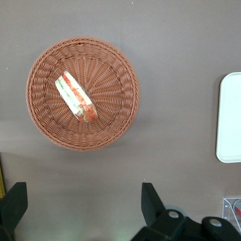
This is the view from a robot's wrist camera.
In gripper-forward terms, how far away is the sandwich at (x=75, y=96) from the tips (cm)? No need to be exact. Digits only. 31
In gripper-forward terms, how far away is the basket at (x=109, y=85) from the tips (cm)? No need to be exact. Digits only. 39
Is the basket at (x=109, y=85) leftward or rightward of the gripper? right
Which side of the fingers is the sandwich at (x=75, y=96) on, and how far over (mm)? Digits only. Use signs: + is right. -44
